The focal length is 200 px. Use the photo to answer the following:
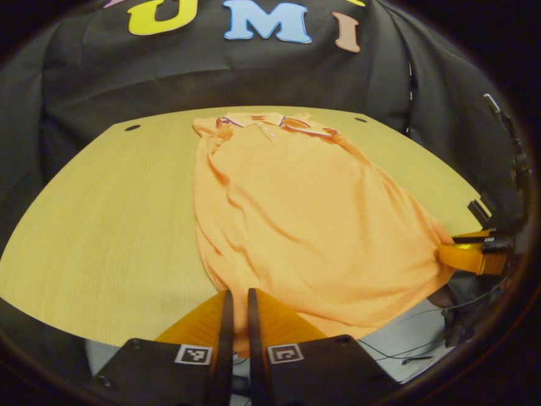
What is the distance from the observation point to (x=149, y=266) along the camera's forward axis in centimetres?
15.6

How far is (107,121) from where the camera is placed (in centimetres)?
58.1

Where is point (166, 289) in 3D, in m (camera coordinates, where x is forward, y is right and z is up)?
(0.142, -0.090, -0.088)

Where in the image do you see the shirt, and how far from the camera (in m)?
(301, 225), 0.219 m

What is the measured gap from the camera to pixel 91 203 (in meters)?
0.210

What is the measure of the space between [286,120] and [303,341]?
52.4cm

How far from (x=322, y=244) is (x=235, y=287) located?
10.2 centimetres

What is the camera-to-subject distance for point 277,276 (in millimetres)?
164

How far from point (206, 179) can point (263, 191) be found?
0.277 ft

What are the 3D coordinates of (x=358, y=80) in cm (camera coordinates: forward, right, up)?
(70.1, 44.9, 65.2)

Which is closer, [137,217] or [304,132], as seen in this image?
[137,217]

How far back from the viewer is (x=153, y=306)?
125 mm

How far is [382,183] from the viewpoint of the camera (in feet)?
0.979

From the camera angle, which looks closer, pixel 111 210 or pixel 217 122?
pixel 111 210

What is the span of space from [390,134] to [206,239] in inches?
29.59

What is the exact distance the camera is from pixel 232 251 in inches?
7.26

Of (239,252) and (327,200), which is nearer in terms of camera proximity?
(239,252)

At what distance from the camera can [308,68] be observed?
2.126 feet
